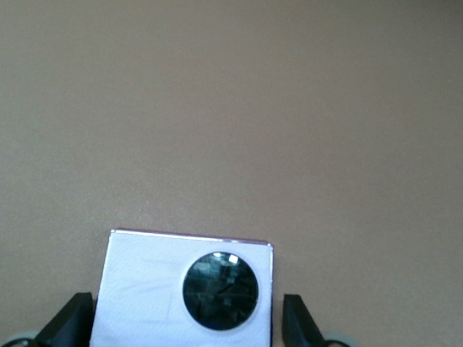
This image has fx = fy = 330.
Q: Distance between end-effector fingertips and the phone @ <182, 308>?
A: 25 millimetres
